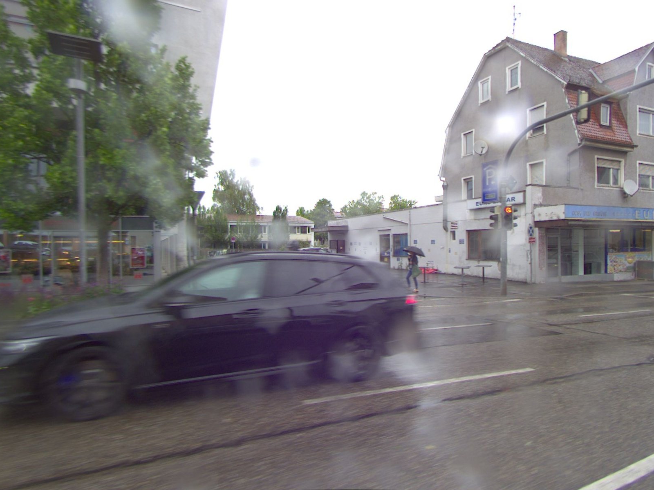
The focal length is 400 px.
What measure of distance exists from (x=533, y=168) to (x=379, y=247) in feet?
41.9

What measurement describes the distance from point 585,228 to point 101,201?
70.4 feet

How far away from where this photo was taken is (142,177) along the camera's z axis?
11583mm

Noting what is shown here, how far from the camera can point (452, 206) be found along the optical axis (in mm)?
22651

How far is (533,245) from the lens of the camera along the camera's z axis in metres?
17.6

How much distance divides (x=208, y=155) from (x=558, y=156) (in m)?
16.8

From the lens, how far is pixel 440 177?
28.1 m

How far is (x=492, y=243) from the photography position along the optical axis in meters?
23.6

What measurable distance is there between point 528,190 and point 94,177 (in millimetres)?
16760

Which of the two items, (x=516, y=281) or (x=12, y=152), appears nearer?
(x=12, y=152)

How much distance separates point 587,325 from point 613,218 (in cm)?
1240

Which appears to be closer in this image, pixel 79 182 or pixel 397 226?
pixel 79 182

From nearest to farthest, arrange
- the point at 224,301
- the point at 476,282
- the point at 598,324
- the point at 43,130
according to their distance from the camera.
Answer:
1. the point at 224,301
2. the point at 598,324
3. the point at 43,130
4. the point at 476,282

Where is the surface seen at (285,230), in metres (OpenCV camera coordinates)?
(-8.18, -2.64, 80.48)

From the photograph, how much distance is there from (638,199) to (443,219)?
10.2 meters

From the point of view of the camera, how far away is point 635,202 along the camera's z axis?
20.5 metres

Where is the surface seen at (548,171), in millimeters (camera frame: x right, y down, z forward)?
(11408, -3640, 20034)

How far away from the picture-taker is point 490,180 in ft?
48.2

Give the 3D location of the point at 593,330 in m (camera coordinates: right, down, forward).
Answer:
(5.16, 1.59, 7.46)

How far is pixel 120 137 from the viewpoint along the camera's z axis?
37.6ft

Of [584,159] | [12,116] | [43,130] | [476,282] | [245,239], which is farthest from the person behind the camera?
[245,239]

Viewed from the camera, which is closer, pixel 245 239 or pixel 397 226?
pixel 397 226

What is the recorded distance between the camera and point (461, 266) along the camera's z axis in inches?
866
